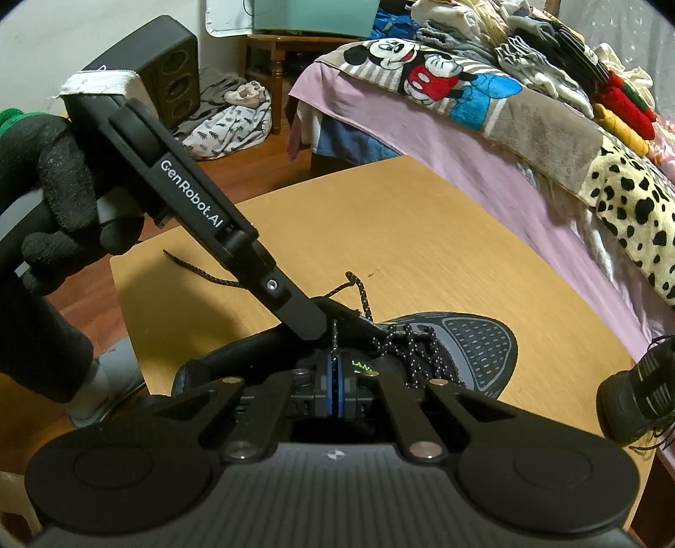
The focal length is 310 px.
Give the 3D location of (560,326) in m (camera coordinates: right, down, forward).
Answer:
(0.287, 0.052, 0.318)

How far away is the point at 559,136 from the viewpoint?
1.172ft

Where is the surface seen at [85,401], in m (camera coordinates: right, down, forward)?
(-0.446, 0.209, 0.404)

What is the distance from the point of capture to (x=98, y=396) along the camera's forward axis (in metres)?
0.428

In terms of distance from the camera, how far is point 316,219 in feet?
1.220

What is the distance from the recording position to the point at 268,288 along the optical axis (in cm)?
14.8

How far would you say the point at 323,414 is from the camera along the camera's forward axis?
0.299 ft

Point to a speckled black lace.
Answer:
(335, 337)

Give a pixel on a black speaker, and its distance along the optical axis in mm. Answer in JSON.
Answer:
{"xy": [168, 68], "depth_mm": 124}

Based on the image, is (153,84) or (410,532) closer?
(410,532)

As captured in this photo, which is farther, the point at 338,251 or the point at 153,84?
the point at 338,251

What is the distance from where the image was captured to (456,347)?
8.17 inches

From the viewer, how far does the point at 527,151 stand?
404 millimetres

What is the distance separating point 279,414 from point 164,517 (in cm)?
4.0

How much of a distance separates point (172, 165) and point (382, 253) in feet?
0.903

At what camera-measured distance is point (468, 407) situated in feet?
0.246

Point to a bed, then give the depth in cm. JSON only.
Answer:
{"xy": [464, 139], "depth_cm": 48.0}

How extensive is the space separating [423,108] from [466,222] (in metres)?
0.266

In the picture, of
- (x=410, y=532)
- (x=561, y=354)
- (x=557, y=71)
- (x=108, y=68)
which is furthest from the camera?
(x=557, y=71)

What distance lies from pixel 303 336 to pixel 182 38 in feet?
0.577
